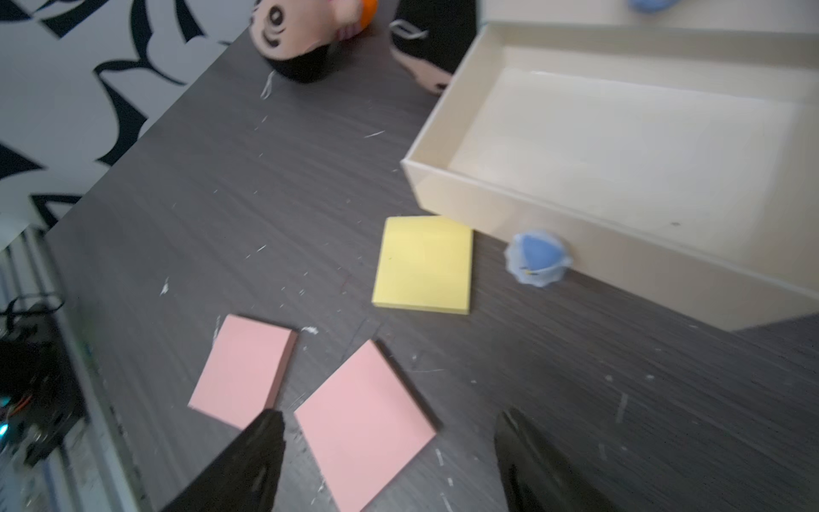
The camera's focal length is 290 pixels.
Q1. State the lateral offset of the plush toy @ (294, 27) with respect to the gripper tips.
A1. 0.127 metres left

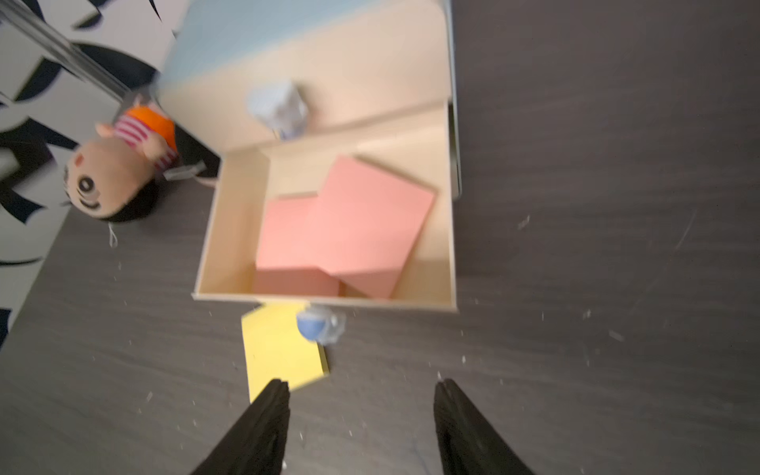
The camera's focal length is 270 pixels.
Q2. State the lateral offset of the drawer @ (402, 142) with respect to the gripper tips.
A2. 0.022 metres right

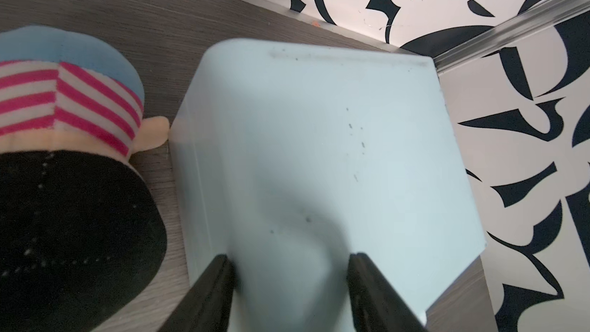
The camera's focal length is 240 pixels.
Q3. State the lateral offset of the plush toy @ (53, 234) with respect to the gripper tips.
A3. 0.099 metres left

